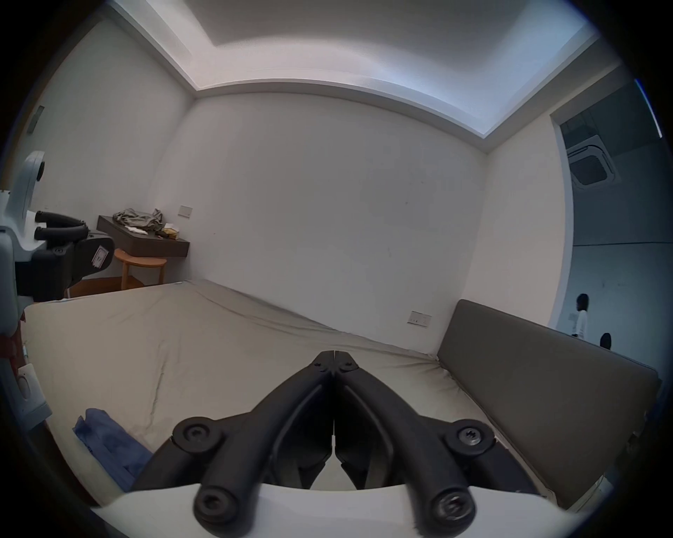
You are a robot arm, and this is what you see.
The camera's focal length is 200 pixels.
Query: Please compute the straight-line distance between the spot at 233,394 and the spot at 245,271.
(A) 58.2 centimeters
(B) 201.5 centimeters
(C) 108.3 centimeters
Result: C
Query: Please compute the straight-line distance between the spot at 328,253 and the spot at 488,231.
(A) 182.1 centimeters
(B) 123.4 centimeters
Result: B
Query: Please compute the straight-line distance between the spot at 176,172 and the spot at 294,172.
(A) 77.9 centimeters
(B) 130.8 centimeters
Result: B
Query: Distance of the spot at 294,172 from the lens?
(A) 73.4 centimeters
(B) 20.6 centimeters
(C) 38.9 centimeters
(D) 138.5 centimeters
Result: D
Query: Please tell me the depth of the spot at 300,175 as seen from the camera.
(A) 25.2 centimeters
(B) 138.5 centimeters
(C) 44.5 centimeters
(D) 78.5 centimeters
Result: B
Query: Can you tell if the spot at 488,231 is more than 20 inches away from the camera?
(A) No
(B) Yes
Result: B
